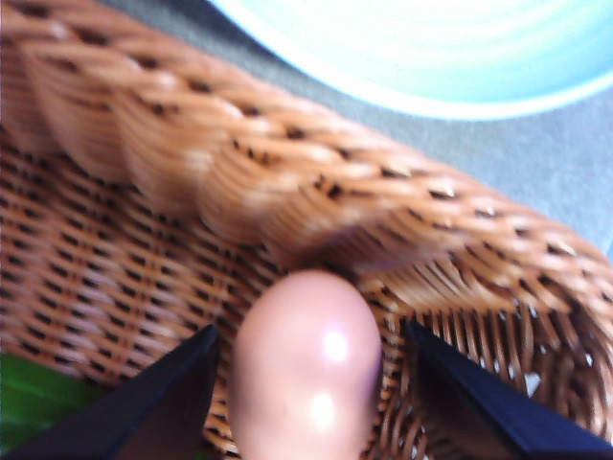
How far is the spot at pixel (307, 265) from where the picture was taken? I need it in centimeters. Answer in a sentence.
The camera is 14.2 centimeters from the spot at pixel (307, 265).
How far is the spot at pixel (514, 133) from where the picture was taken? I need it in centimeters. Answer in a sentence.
The camera is 16.0 centimeters from the spot at pixel (514, 133).
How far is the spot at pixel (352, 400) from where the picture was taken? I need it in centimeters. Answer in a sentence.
The camera is 11.1 centimeters from the spot at pixel (352, 400).
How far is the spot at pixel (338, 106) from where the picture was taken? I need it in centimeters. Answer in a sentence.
The camera is 15.1 centimeters from the spot at pixel (338, 106).
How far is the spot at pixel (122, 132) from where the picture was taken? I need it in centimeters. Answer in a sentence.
The camera is 10.7 centimeters from the spot at pixel (122, 132).
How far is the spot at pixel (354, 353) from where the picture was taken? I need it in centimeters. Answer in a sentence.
The camera is 11.3 centimeters from the spot at pixel (354, 353).
